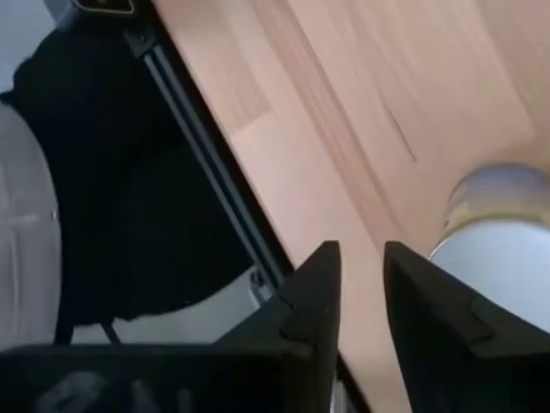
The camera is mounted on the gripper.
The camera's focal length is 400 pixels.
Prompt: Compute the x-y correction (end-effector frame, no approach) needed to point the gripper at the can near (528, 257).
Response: right 5.9cm, down 1.6cm

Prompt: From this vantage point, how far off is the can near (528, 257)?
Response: 13.9cm

